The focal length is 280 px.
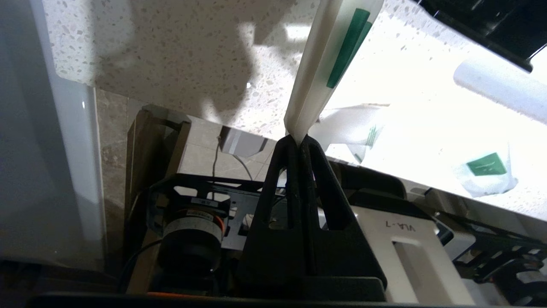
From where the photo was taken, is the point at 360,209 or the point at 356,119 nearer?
the point at 356,119

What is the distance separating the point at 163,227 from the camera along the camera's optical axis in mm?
433

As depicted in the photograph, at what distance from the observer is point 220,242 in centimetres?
40.1

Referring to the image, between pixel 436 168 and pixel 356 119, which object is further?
pixel 436 168

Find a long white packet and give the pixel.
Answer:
(329, 64)

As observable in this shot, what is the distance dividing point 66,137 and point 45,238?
67.8cm

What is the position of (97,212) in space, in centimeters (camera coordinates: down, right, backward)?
(17.9, -56.1, -88.2)

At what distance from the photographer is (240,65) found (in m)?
0.235

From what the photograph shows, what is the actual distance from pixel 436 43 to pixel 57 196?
1019 millimetres

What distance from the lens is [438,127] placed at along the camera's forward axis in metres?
0.291

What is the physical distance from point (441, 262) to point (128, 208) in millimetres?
914

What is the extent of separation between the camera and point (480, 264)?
59.0 centimetres

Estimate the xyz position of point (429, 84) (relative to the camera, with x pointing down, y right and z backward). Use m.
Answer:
(-0.067, 0.143, -0.253)

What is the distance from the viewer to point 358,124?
0.261 metres

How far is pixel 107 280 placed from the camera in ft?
4.380

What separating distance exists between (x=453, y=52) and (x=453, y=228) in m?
0.409

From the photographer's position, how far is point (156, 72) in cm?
23.8

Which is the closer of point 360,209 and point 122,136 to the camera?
point 360,209
